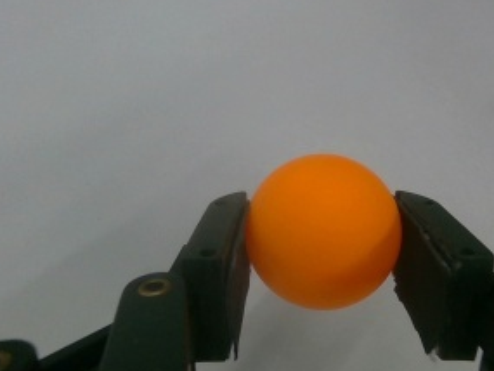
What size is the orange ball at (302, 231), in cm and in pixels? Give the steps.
True size ≈ 3.4 cm
Edges: (247, 231), (401, 231)
Apparent size = 401 − 247 = 154 px
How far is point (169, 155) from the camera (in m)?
0.180
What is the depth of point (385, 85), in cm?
23.9
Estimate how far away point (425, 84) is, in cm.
24.9
